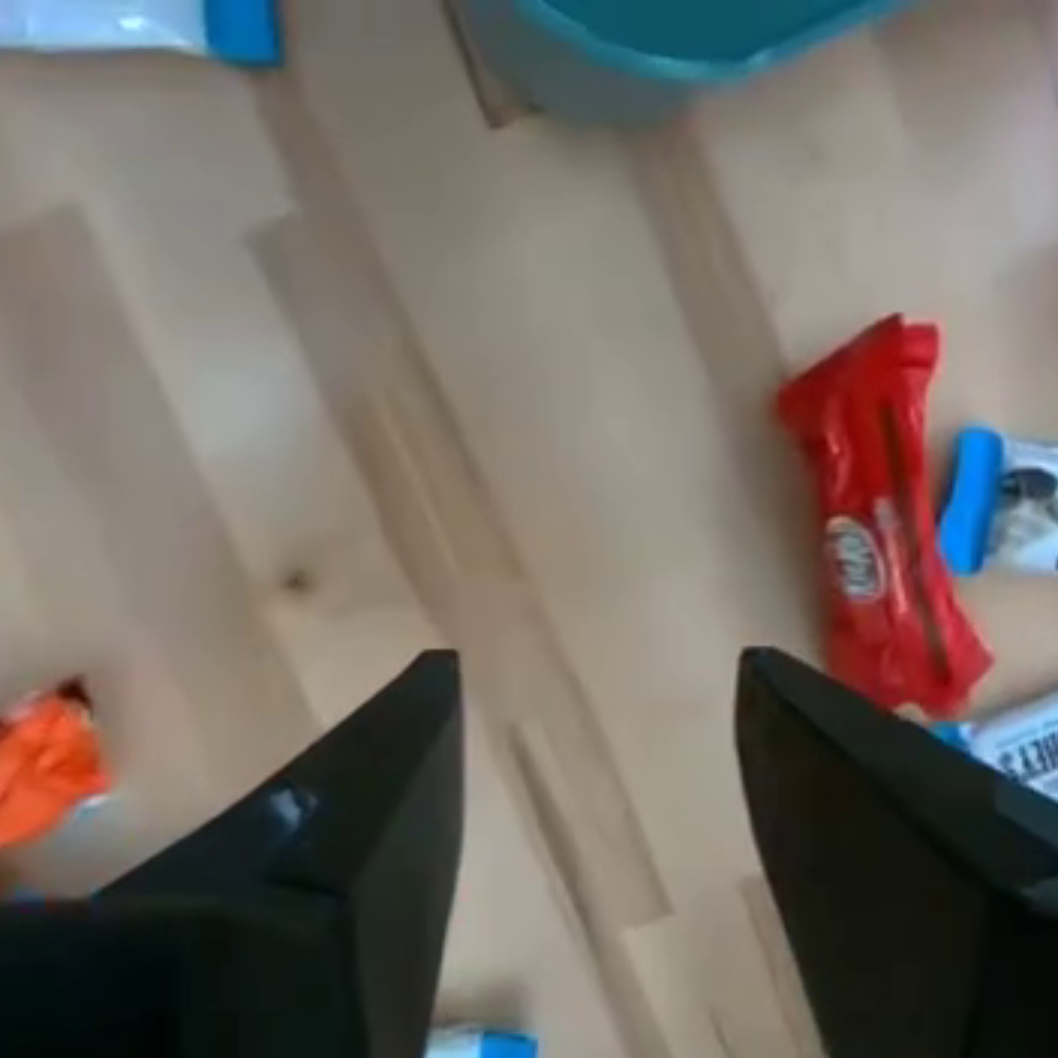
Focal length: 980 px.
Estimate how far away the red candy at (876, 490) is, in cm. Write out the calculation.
Actual size ≈ 8.0 cm
Edge pixels: (852, 342), (910, 701)
Size in the image = sqrt((910 - 852)^2 + (701 - 342)^2) = 364 px
Depth = focal length * actual size / size in the image = 980 * 8.0 / 364 = 21.5 cm
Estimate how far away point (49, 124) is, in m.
0.201
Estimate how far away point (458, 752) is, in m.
0.094
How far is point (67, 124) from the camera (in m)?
0.201
